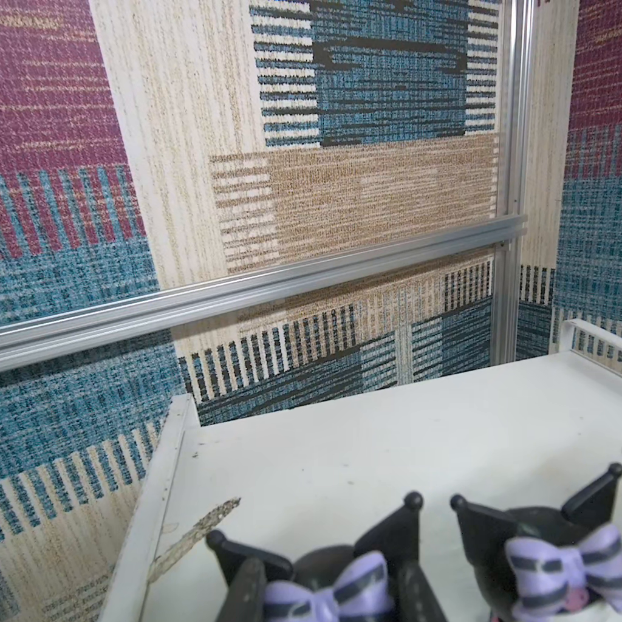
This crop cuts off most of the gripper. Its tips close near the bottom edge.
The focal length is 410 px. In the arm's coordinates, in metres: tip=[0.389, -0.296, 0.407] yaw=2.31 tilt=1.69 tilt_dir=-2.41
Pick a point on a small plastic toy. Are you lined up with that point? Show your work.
Small plastic toy: pixel (543, 555)
Going straight down, the gripper lands at: (345, 587)
Error right in the image ≈ 0.049 m
Error up in the image ≈ 0.007 m
Image right, in the arm's axes = (cos(yaw), sin(yaw)) = (cos(2.31), sin(2.31)) = (-0.674, 0.739)
Image up, in the arm's axes = (-sin(yaw), cos(yaw)) = (-0.739, -0.674)
Move = error right * image right + error up * image up = 0.049 * (-0.674, 0.739) + 0.007 * (-0.739, -0.674) = (-0.038, 0.031) m
New position = tip + move = (0.389, -0.296) + (-0.038, 0.031) = (0.351, -0.265) m
Length of the move = sqrt((-0.038)^2 + 0.031^2) = 0.049 m
Lined up (within 0.02 m)? 0.049 >= 0.02, so no
